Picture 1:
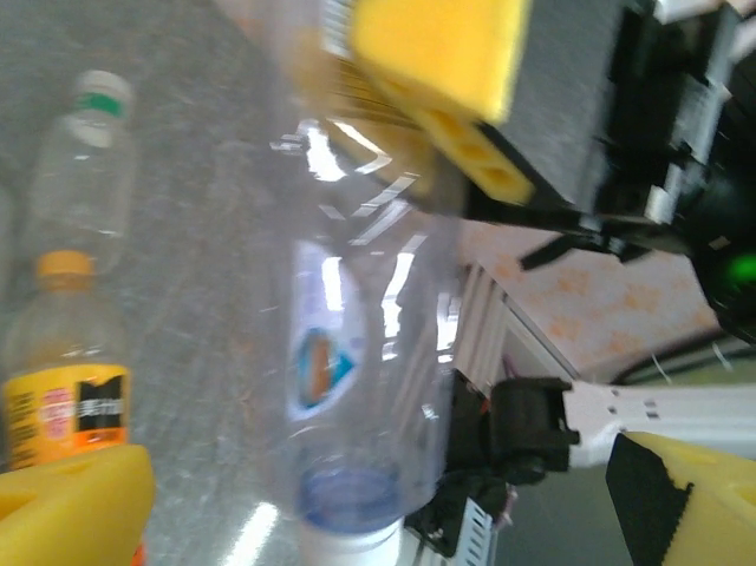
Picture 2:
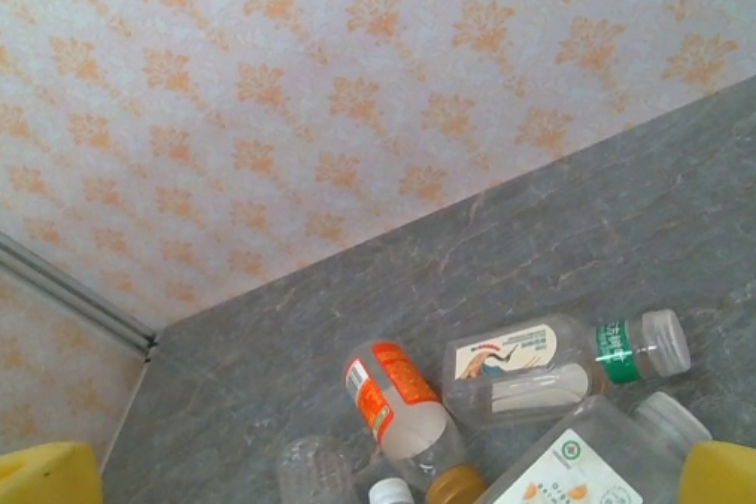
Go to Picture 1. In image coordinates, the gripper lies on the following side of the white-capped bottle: right.
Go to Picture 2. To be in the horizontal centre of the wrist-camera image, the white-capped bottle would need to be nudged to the left.
